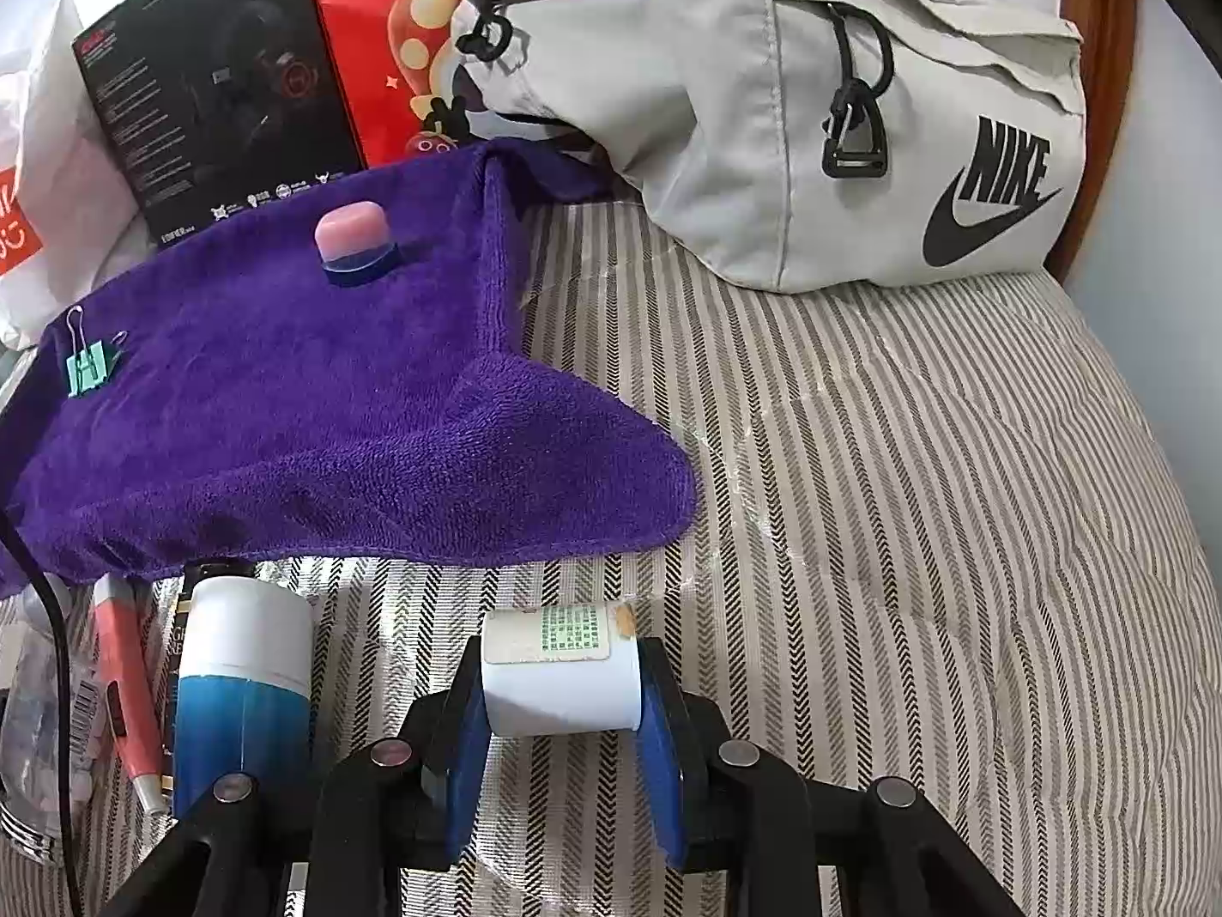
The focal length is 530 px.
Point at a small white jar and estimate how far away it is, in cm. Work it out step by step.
Position in the image: (554, 671)
Opposite edges: (481, 674), (639, 665)
Span in pixels = √((639 − 481)² + (674 − 665)²) = 158 px
True span ≈ 3.1 cm
Distance = focal length × true span ÷ span in pixels = 530 × 3.1 ÷ 158 = 10.4 cm
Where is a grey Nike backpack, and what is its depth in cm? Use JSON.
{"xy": [854, 106], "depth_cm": 11.6}
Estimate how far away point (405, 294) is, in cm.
20.7
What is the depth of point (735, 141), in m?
0.139
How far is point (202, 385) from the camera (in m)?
0.196
